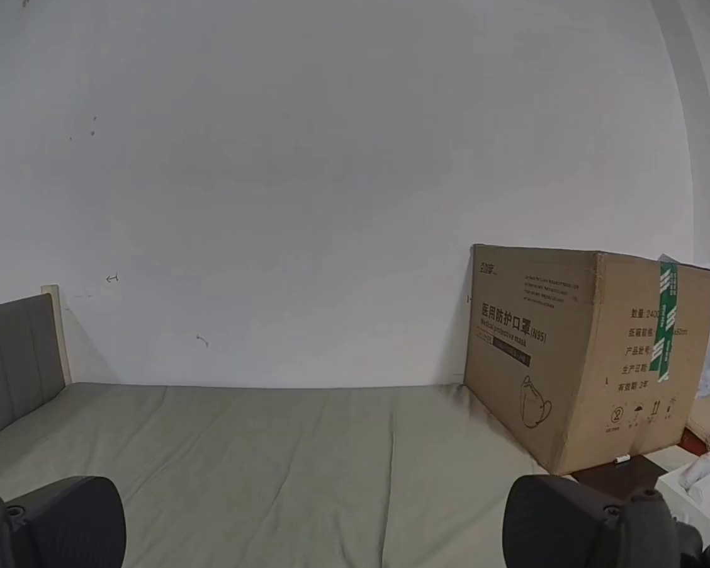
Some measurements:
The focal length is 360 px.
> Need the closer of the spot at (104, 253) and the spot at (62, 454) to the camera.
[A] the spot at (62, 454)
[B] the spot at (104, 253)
[A]
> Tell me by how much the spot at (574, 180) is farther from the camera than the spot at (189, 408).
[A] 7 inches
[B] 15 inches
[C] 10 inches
[C]
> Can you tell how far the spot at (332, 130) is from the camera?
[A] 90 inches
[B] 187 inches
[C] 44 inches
[C]
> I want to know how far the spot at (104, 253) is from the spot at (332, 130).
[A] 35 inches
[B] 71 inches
[A]
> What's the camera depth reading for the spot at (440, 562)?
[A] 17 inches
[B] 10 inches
[A]
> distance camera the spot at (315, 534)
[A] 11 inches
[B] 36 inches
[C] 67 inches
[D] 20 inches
[D]
